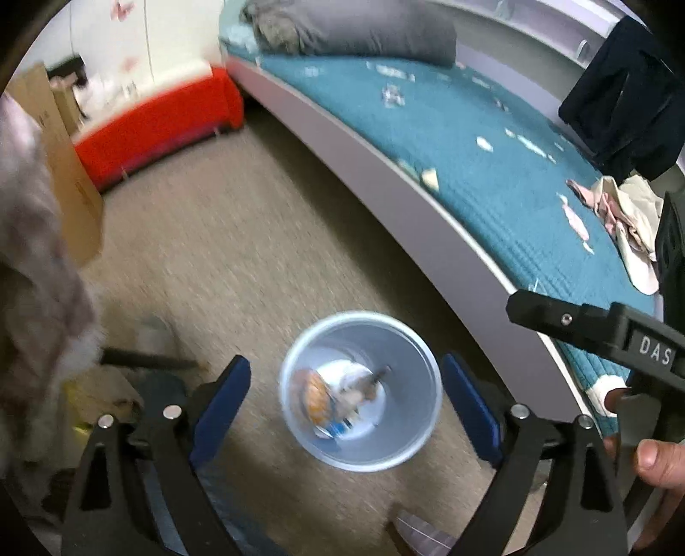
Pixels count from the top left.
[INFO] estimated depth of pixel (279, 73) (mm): 571
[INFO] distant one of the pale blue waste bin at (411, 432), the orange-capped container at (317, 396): orange-capped container
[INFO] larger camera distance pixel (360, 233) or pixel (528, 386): pixel (360, 233)
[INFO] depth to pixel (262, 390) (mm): 582
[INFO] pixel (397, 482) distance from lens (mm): 509
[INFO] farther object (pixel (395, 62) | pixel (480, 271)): pixel (395, 62)
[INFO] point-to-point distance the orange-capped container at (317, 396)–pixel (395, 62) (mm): 1159
